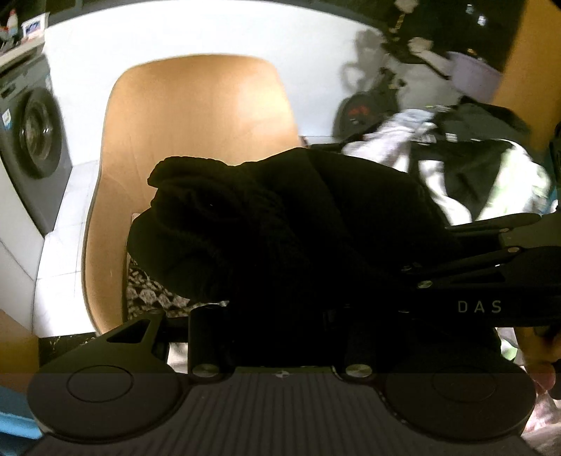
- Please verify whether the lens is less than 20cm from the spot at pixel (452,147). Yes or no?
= no
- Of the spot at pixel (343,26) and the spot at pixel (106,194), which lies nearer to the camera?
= spot at pixel (106,194)
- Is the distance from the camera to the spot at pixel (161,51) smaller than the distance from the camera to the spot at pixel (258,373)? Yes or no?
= no
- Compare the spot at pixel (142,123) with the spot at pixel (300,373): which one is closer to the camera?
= spot at pixel (300,373)
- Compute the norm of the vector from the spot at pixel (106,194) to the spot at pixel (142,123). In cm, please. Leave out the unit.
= 15
